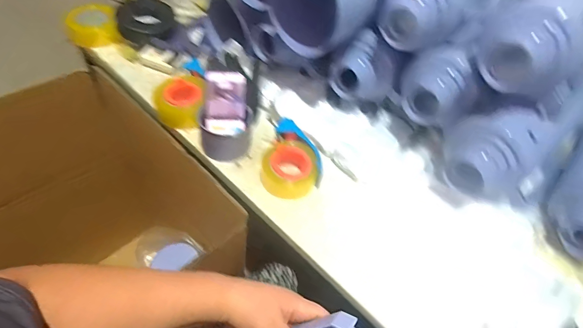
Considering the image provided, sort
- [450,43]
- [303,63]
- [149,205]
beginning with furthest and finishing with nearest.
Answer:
[149,205], [303,63], [450,43]

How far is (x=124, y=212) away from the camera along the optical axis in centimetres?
100.6

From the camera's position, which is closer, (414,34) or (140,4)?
(414,34)

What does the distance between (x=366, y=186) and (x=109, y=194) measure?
69.5 cm

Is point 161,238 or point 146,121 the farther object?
point 146,121

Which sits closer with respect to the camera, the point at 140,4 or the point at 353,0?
the point at 353,0

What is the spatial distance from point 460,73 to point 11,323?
723 mm

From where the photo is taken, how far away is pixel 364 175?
737 mm

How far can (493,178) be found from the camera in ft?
2.026

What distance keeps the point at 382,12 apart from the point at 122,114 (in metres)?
0.673

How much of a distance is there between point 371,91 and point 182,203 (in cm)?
66.4

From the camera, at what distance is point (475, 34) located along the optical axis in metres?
0.693

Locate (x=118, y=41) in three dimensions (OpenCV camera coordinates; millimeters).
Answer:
(-464, -329, 954)

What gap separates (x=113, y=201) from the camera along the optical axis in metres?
0.983

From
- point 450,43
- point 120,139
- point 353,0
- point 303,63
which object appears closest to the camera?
point 353,0

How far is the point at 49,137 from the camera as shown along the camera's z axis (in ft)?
2.637

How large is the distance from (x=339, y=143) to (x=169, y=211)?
23.67 inches

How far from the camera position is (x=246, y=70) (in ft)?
2.744

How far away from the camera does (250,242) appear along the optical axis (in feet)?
2.673

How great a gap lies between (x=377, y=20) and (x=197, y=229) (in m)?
0.798

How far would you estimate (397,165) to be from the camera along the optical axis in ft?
2.490

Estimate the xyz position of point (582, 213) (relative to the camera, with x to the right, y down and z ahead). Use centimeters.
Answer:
(48.4, 8.3, 59.1)

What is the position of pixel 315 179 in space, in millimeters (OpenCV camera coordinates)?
(46, 30, 693)
